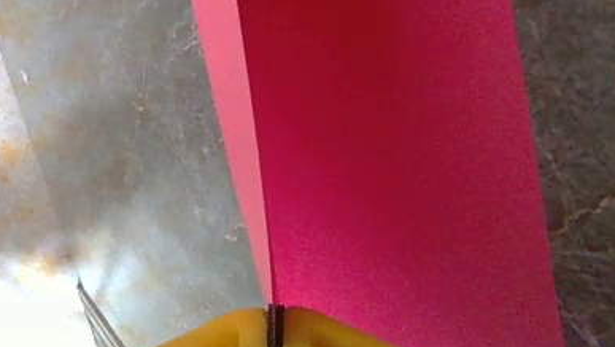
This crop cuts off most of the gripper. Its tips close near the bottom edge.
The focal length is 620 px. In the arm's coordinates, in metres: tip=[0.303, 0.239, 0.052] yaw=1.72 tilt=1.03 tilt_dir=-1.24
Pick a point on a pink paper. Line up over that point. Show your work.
Pink paper: pixel (393, 144)
Where the gripper would land: (399, 278)
Gap right in the picture ≈ -0.007 m
Gap up in the picture ≈ 0.022 m
Picture right, in the arm's axes = (cos(yaw), sin(yaw)) = (cos(1.72), sin(1.72)) = (-0.149, 0.989)
Picture up, in the arm's axes = (-sin(yaw), cos(yaw)) = (-0.989, -0.149)
Move = gap right · picture right + gap up · picture up = -0.007 · (-0.149, 0.989) + 0.022 · (-0.989, -0.149) = (-0.021, -0.010) m
Target = tip + move = (0.303, 0.239) + (-0.021, -0.010) = (0.282, 0.229) m
Distance to move = √((-0.021)² + (-0.010)²) = 0.023 m
Lined up to begin with (within 0.02 m)? 0.023 ≥ 0.02, so no
